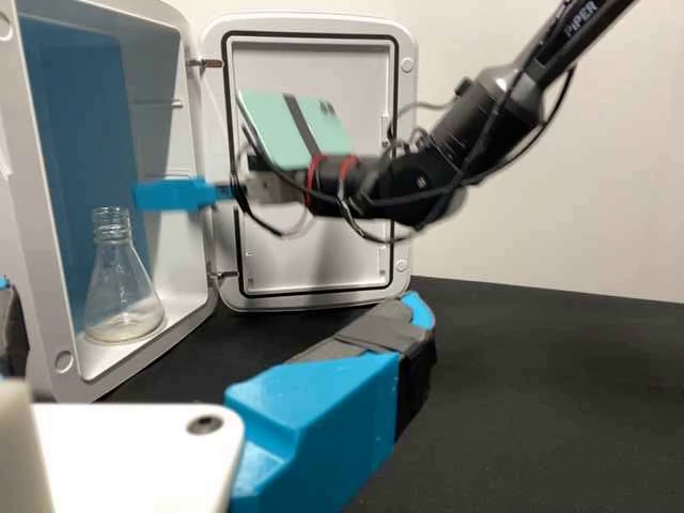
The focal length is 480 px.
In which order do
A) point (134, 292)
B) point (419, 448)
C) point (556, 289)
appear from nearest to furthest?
point (419, 448), point (134, 292), point (556, 289)

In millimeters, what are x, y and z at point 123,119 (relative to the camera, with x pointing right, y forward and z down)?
(-251, 562, -162)

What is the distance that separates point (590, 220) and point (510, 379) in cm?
32.1

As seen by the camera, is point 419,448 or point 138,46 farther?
point 138,46

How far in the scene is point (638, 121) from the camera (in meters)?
0.627

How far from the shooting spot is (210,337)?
57.0 cm

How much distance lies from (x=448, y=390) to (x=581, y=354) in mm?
177

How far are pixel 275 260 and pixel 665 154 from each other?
52.5cm

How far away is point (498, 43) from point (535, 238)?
0.904 feet

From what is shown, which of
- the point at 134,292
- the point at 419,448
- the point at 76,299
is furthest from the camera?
the point at 76,299

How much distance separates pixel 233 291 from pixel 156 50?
0.290 meters

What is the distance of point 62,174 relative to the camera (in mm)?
588

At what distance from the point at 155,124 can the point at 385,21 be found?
0.291m

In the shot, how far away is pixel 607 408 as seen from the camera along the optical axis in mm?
432

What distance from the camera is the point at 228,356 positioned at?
52.5cm

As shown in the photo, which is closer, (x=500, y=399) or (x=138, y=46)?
(x=500, y=399)

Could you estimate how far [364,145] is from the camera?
1.966ft

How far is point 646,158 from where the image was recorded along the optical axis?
2.093 ft

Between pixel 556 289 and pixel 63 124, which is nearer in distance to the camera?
pixel 63 124

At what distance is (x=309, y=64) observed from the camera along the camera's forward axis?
56.1 centimetres

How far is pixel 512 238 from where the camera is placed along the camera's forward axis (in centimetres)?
71.1

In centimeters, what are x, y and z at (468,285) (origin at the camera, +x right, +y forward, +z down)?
(19.7, 72.9, 4.3)

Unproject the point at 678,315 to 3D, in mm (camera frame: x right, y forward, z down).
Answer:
(436, 625, 75)
